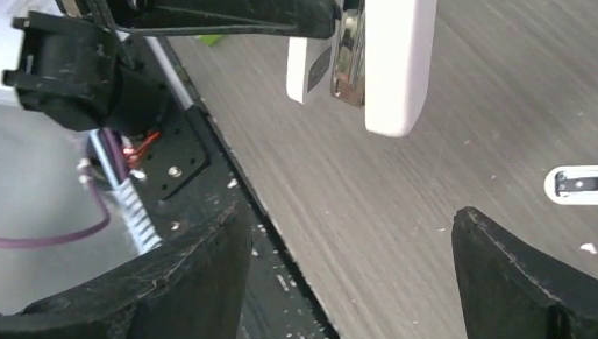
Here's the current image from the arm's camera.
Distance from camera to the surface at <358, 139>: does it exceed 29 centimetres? Yes
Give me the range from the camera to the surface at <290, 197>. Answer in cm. Around 45.0 centimetres
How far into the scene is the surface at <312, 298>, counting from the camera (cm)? Around 42.4 centimetres
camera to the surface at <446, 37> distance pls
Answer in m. Around 0.407 metres
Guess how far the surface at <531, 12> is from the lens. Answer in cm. Around 37.4 centimetres
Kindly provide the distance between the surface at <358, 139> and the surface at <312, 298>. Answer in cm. Around 13.9 centimetres
